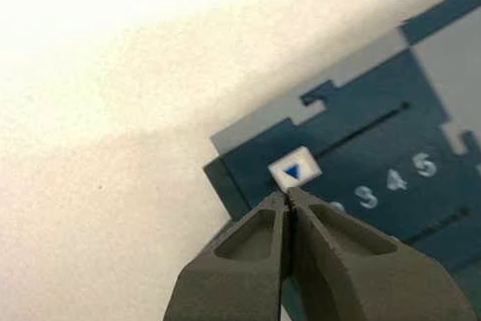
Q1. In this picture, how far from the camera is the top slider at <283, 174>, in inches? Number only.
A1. 7.7

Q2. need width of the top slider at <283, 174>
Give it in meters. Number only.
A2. 0.020

